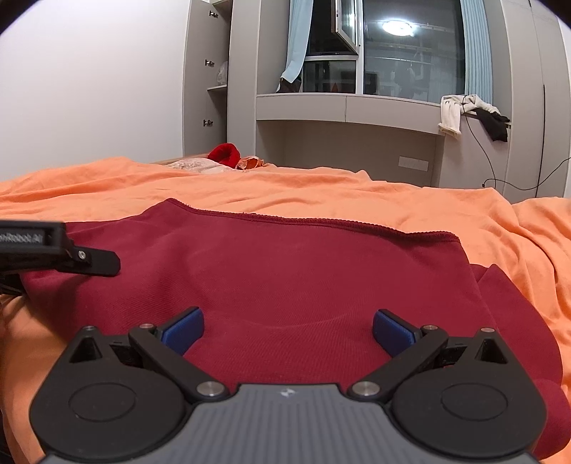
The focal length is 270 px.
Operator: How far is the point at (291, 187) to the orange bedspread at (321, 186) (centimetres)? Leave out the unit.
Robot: 6.3
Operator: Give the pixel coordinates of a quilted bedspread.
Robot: Not visible.
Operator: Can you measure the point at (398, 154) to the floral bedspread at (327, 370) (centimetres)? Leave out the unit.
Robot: Floral bedspread not visible.
